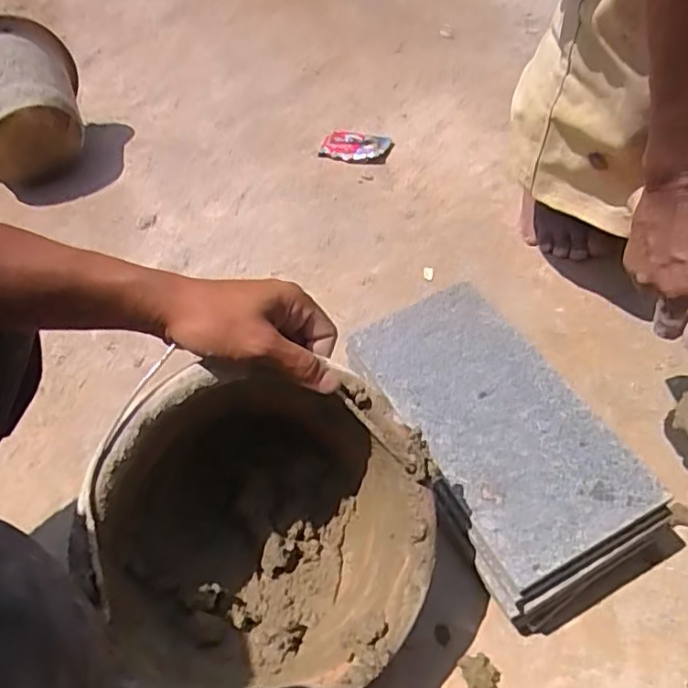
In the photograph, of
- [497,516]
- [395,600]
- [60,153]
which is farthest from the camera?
[60,153]

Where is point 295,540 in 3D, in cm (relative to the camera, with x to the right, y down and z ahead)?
(-4.3, 17.2, 53.8)

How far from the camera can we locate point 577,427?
0.550 metres

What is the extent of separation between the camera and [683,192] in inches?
16.40

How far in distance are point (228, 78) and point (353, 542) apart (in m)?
1.026

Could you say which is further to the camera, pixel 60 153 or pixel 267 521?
pixel 60 153

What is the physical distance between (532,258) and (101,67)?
106.9cm

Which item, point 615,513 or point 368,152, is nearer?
point 615,513

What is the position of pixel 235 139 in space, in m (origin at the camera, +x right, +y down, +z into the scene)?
(-0.201, -0.379, 1.141)

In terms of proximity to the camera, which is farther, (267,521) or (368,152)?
(368,152)

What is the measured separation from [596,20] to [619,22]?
0.077 ft

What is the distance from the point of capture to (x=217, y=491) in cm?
52.6

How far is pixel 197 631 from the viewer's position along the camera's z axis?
45.9 cm

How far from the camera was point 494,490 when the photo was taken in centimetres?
52.4

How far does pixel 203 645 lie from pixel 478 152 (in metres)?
0.839

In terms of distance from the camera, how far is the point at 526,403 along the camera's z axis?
570 mm

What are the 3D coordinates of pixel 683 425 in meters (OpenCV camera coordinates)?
(0.239, 0.058, 0.433)

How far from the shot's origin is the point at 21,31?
976 mm

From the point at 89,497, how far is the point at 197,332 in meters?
0.129

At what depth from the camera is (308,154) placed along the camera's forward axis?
107.7 centimetres

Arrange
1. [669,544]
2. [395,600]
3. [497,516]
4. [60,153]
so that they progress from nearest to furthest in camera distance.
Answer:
[395,600] → [497,516] → [669,544] → [60,153]

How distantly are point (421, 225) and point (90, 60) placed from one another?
37.31 inches

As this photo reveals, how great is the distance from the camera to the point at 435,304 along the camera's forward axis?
665 mm
